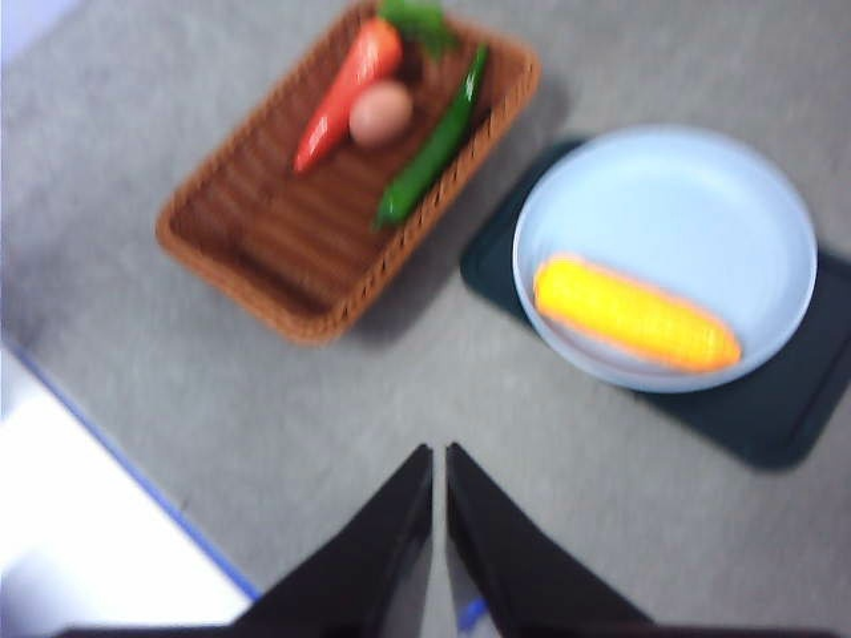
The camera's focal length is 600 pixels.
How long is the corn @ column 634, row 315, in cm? around 13.9 centimetres
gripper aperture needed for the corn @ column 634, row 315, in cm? 4.8 centimetres wide.
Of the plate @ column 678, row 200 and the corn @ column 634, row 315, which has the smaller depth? The corn is in front.
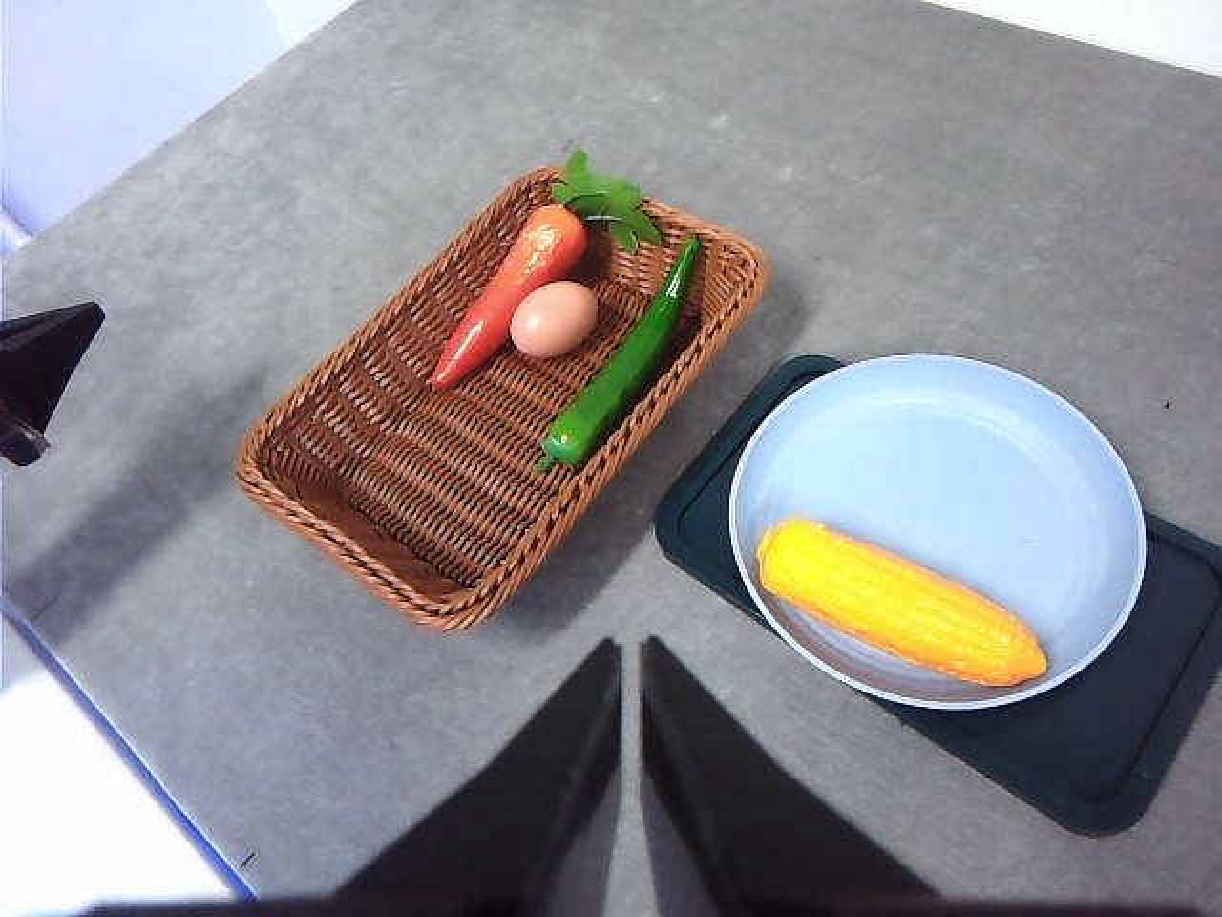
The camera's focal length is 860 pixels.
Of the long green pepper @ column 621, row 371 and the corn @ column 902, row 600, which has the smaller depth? The corn is in front.
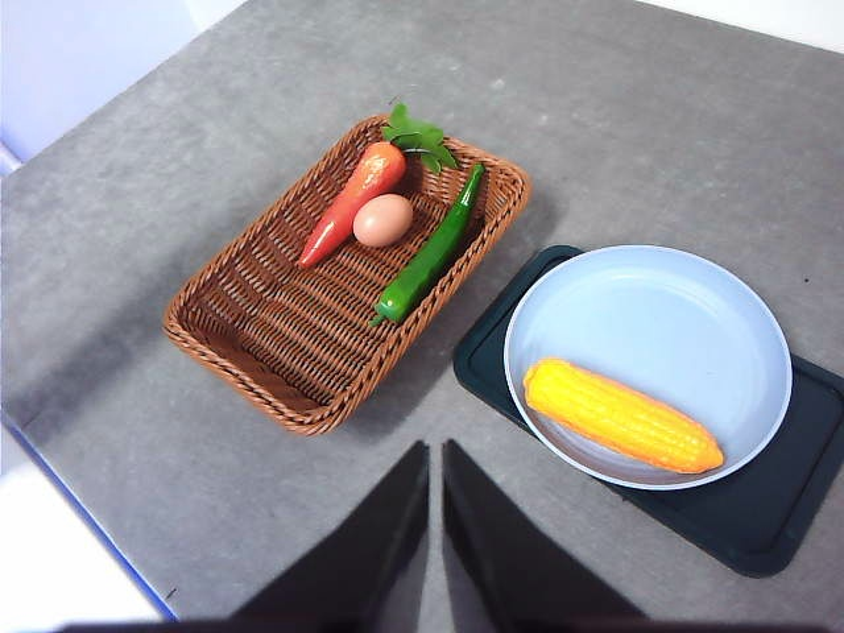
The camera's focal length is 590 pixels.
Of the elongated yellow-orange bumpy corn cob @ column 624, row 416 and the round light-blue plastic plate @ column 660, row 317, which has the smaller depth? The elongated yellow-orange bumpy corn cob is in front.
